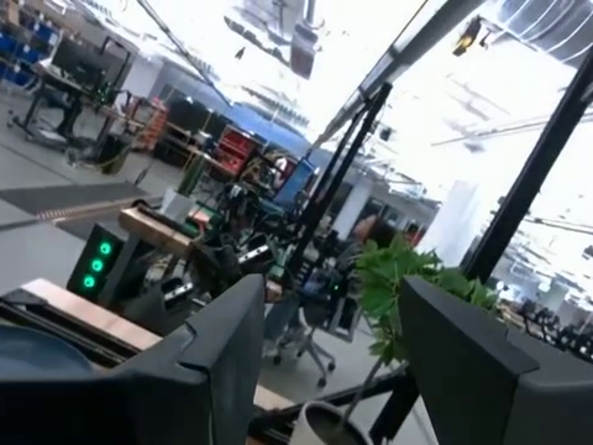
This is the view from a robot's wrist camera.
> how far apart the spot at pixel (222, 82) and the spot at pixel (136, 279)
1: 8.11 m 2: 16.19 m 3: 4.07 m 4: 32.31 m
3: 4.07 m
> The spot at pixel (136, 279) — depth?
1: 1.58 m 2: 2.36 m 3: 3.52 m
2: 2.36 m
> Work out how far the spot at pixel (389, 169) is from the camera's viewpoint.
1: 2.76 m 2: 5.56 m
2: 5.56 m
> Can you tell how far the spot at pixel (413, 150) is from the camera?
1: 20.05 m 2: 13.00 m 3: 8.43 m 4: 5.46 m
4: 5.46 m
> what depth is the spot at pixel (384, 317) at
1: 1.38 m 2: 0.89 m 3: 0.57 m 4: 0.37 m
3: 0.57 m
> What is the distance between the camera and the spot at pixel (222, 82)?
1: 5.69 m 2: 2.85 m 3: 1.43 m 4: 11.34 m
1: 5.69 m
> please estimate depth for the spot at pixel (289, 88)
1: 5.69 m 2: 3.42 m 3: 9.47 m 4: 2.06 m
1: 5.69 m
